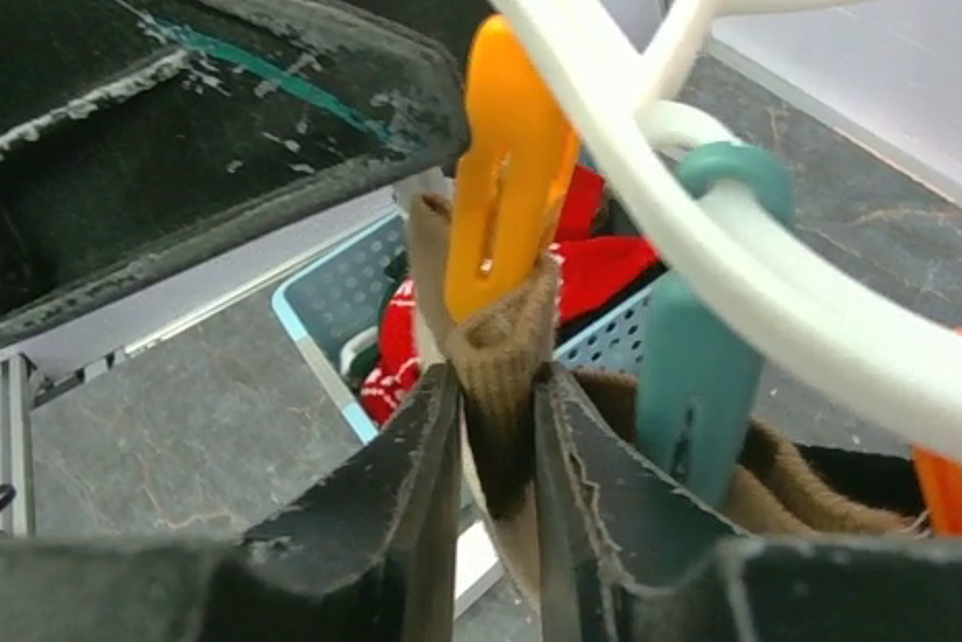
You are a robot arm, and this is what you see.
Q1. fingertips—the orange clothespin @ x=514, y=169 distance? [cm] Roughly is fine.
A1. About 5cm from the orange clothespin @ x=514, y=169.

